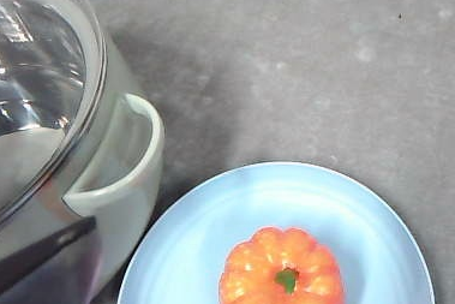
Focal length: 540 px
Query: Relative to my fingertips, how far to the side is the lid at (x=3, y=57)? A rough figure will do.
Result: My estimate is 21 centimetres left.
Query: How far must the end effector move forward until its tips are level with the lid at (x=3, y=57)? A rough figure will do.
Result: 27 centimetres.
